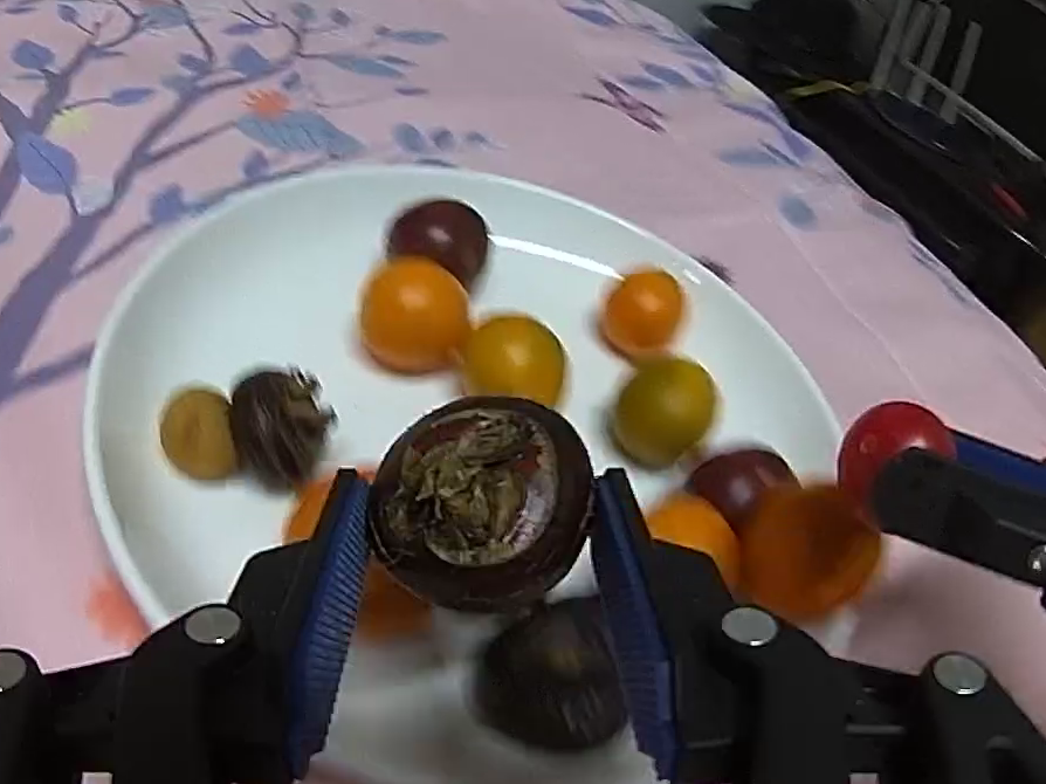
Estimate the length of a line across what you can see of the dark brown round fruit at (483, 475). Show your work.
Actual size ≈ 3.5 cm
Opposite edges: (471, 614), (490, 398)
Size in pixels = √((490 - 471)² + (614 - 398)²) = 217 px
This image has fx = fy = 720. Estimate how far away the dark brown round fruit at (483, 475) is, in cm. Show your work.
Depth = focal length × actual size / size in pixels = 720 × 3.5 / 217 = 11.6 cm
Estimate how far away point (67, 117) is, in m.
0.327
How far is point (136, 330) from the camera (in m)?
0.209
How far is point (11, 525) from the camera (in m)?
0.173
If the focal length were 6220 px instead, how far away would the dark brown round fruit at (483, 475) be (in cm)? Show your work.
Depth = focal length × actual size / size in pixels = 6220 × 3.5 / 217 = 100.3 cm
